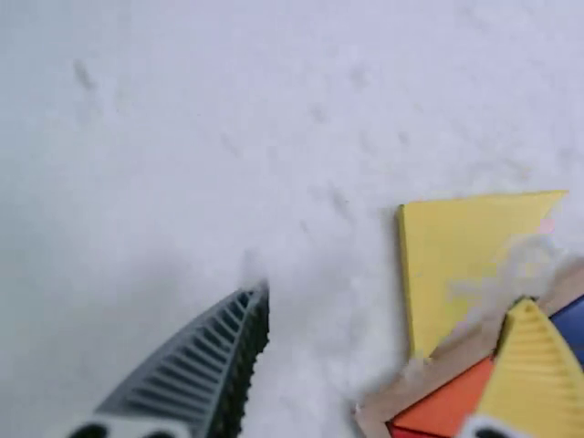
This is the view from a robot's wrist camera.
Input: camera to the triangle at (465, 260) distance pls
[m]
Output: It's about 0.136 m away.
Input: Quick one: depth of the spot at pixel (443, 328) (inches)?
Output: The spot at pixel (443, 328) sits about 5.4 in away.
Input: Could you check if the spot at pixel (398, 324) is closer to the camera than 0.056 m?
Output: no
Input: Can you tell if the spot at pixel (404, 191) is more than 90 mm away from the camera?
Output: yes
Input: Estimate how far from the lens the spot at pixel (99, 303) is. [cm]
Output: The depth is 14.0 cm.
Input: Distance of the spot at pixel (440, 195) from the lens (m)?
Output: Depth: 0.135 m.
